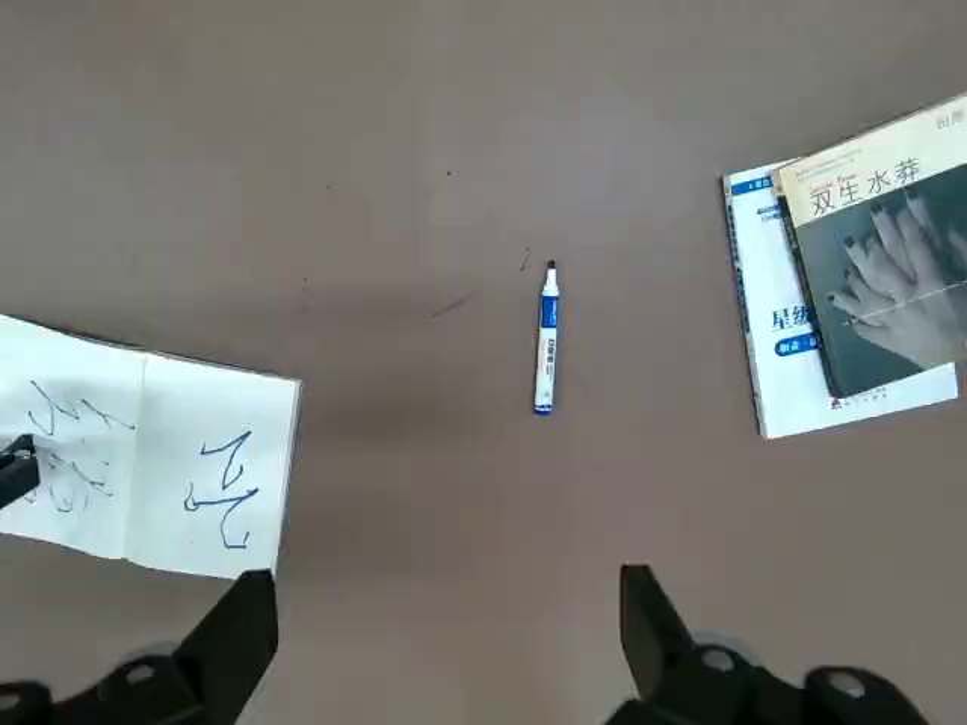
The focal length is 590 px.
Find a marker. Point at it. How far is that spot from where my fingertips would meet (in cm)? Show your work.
Where the fingertips would meet: at (453, 570), depth ≈ 15.6 cm
Marker: at (547, 340), depth ≈ 51.2 cm
Ahead = object depth - fingertip depth = 51.2 - 15.6 = 35.6 cm
Right of the fingertips ≈ 6.3 cm
Down from the fingertips ≈ -7.6 cm
Distance = √(ahead² + right² + down²) = √(35.6² + 6.3² + (-7.6)²) = 36.9 cm
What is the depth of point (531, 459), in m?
0.55
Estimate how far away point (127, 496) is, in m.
0.55
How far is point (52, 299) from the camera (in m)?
0.52
